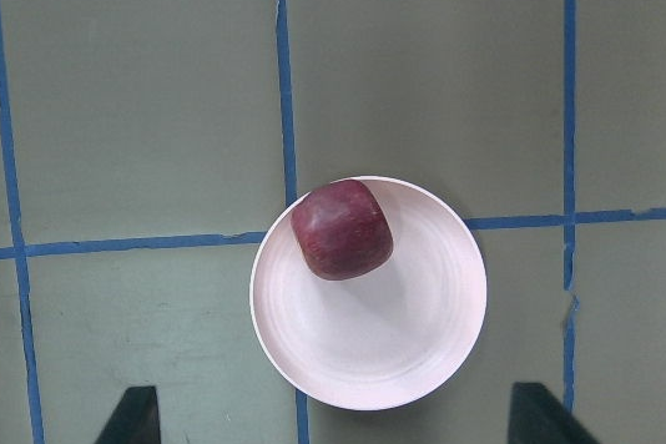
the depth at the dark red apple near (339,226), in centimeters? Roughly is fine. 43 cm
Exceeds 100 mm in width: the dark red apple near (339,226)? No
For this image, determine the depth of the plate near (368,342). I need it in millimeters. 513 mm
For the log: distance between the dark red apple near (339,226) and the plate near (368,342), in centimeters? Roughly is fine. 13 cm
